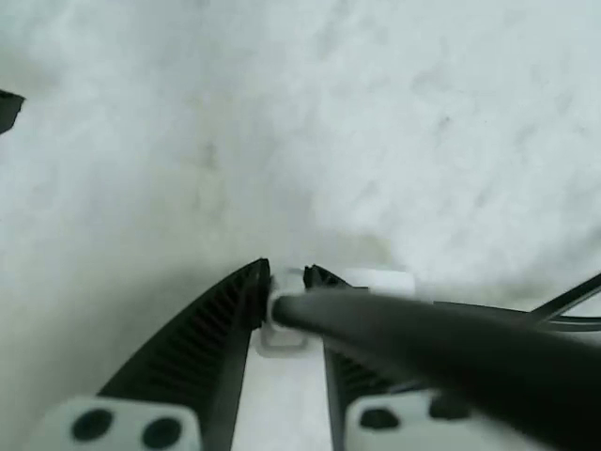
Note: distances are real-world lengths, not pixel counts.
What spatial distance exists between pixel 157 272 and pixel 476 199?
120 millimetres

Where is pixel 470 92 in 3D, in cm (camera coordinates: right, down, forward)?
(6.0, -5.0, 16.0)

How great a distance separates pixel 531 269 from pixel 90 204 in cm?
16.4

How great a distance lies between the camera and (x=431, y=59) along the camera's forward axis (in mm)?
162

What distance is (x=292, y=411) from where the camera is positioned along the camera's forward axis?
150 millimetres

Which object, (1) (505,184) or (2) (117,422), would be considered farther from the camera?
(1) (505,184)

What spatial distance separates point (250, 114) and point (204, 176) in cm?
2.9

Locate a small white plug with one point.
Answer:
[278, 343]

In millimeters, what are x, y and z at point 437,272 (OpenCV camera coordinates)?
(46, 17, 155)

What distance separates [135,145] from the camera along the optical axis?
0.525 feet

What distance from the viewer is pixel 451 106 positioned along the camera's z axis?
0.524ft

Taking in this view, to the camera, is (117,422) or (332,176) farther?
(332,176)

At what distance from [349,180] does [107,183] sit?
0.090m

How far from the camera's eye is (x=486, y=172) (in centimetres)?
15.8

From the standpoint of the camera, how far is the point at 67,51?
6.47 inches

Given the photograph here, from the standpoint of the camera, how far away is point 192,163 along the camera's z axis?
0.523 feet

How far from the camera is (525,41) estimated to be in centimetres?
16.1

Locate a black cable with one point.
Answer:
(423, 333)
